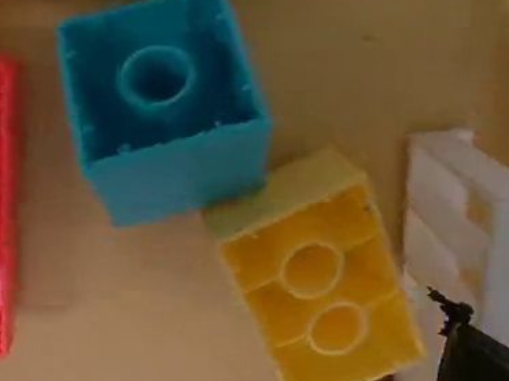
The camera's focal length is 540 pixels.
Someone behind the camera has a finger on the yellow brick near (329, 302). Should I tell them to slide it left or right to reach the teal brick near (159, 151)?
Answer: Left
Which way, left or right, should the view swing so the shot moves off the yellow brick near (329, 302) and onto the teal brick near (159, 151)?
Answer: Left
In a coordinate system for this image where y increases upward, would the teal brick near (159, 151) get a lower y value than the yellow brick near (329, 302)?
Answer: No
